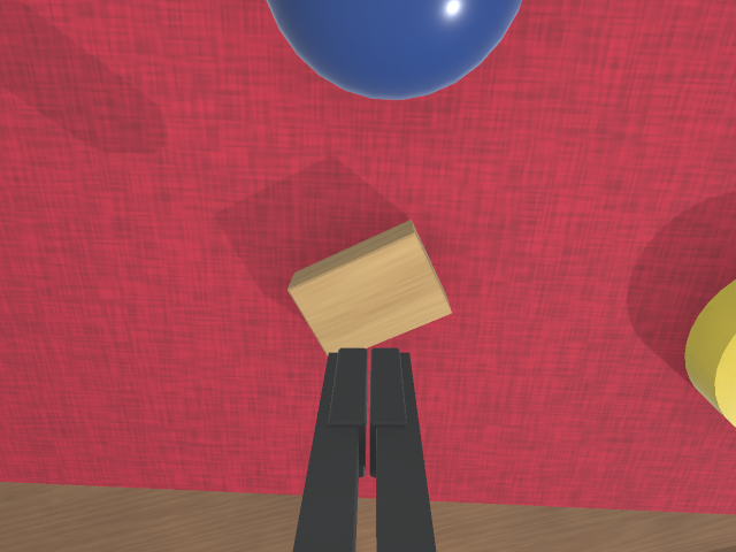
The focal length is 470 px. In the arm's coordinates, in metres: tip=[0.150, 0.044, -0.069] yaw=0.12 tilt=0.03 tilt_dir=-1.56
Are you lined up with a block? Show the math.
Block: at (370, 291)
Spot straight below the gripper: (370, 322)
Error right in the image: about 0.000 m
Error up in the image: about 0.012 m
Image right, in the arm's axes = (cos(yaw), sin(yaw)) = (cos(0.12), sin(0.12)) = (0.993, 0.120)
Image up, in the arm's axes = (-sin(yaw), cos(yaw)) = (-0.120, 0.993)
Move = error right * image right + error up * image up = 0.000 * (0.993, 0.120) + 0.012 * (-0.120, 0.993) = (-0.001, 0.012) m
New position = tip + move = (0.150, 0.044) + (-0.001, 0.012) = (0.149, 0.056) m
Length of the move = sqrt((-0.001)^2 + 0.012^2) = 0.012 m
Lined up (within 0.02 m)? 0.012 < 0.02, so yes
